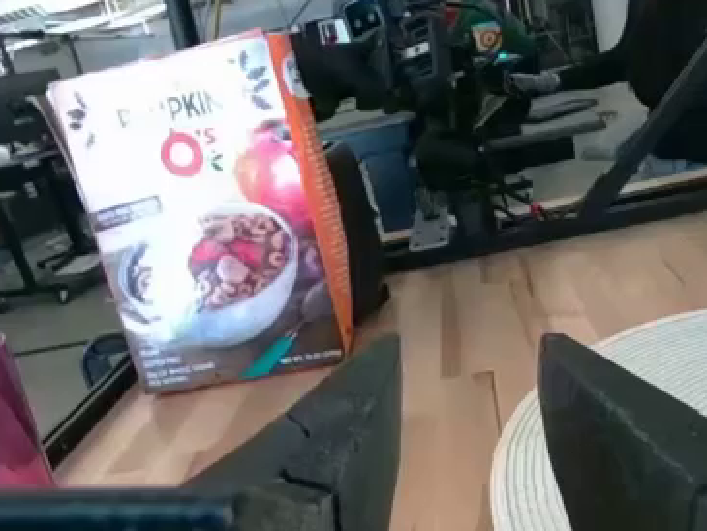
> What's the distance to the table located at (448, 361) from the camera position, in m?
I'd estimate 0.52 m.
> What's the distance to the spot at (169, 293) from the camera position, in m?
I'd estimate 0.58 m.
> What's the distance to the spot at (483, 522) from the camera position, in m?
I'd estimate 0.34 m.
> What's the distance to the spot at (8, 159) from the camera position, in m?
I'd estimate 4.73 m.
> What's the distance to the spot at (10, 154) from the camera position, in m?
I'd estimate 4.82 m.
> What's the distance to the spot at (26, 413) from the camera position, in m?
I'd estimate 0.36 m.
